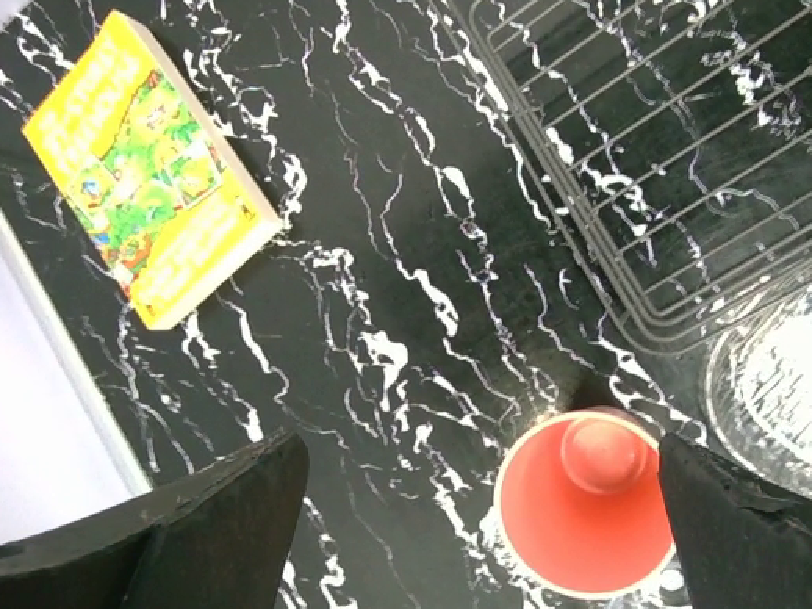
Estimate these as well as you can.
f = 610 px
Query: Someone faces the lens and wants the orange-green book @ (x=171, y=210). Starting from the salmon-pink cup @ (x=578, y=500), which way should they reach, their right or left?
Result: right
Query: Which side of the salmon-pink cup @ (x=578, y=500) is its far side from the gripper, left or right, as the camera sees it?
Result: right
Query: Which way, right or left, should a helper shove the orange-green book @ (x=171, y=210), as seen by the camera, so the gap between it and the gripper grows?
Result: left
